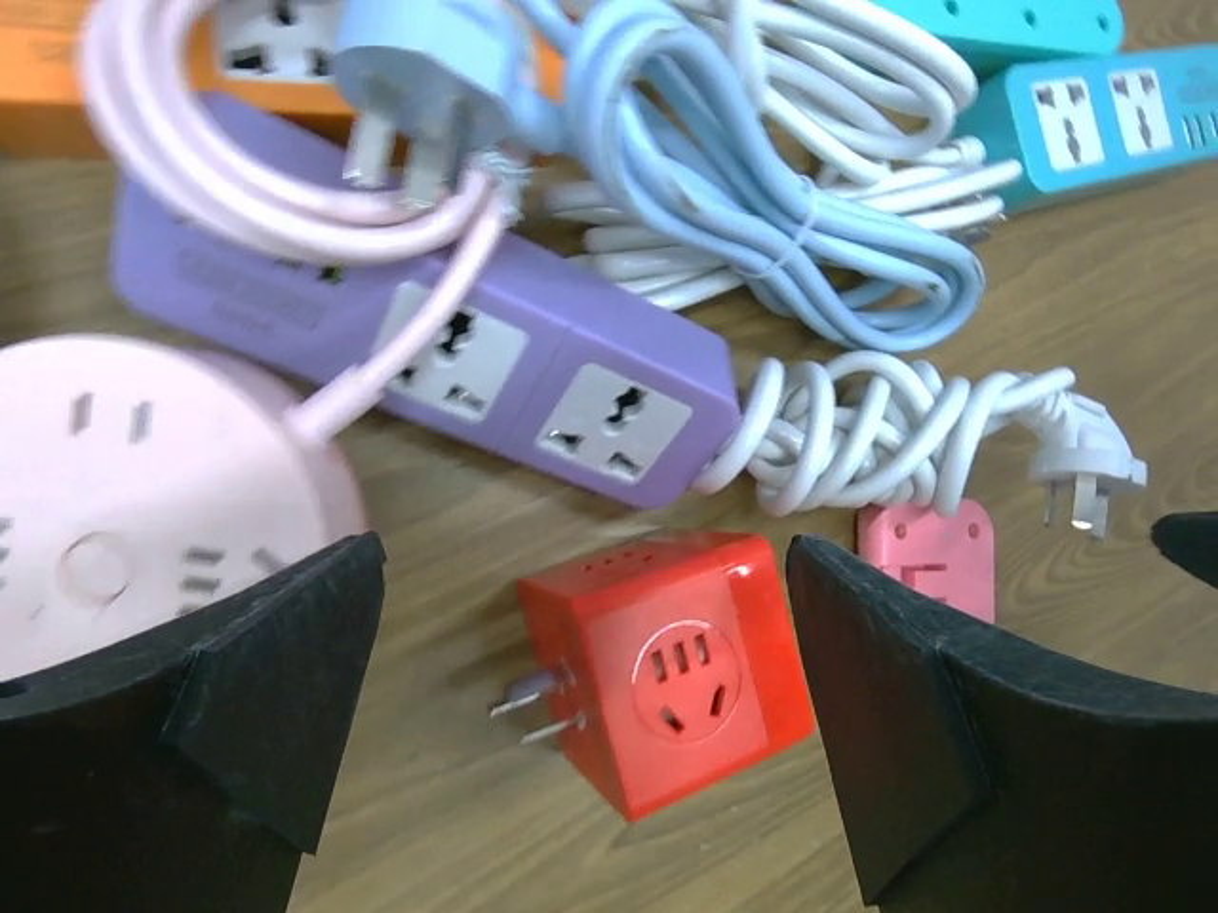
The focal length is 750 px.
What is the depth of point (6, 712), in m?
0.067
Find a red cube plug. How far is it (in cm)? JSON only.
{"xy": [670, 679], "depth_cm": 18.8}
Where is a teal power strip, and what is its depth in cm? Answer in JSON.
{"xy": [1093, 124], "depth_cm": 29.0}
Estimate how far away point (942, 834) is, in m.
0.082
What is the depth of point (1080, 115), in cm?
28.7
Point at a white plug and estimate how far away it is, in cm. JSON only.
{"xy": [1085, 455], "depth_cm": 24.0}
